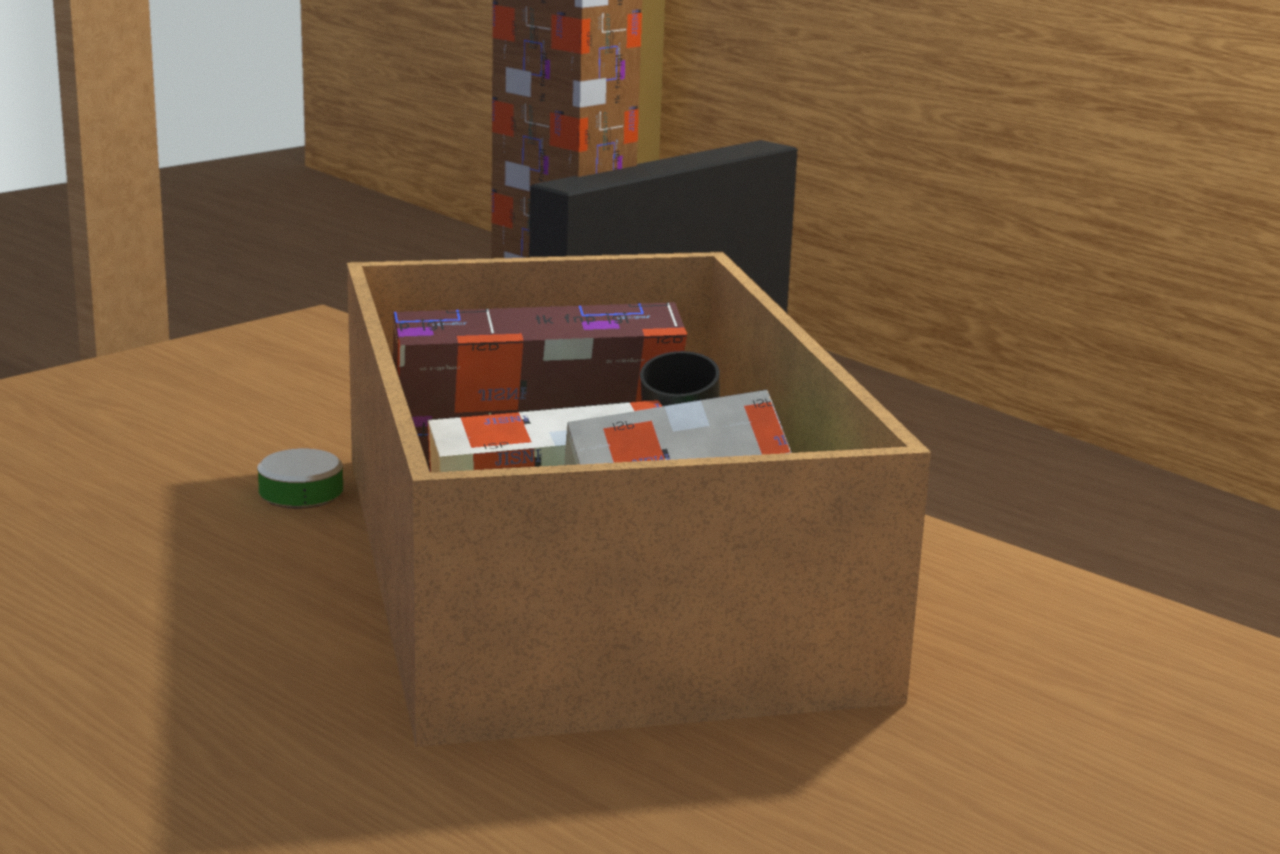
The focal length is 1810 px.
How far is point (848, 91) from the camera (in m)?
4.585
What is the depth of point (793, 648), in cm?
143.5
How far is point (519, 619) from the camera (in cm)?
137.1
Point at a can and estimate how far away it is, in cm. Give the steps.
Location: (300, 478)
Opposite edges: (258, 479), (342, 479)
Span in pixels = 342 - 258 = 84 px
True span ≈ 8.3 cm
Distance from the camera = focal length · true span / span in pixels = 1810 · 8.3 / 84 = 178.8 cm
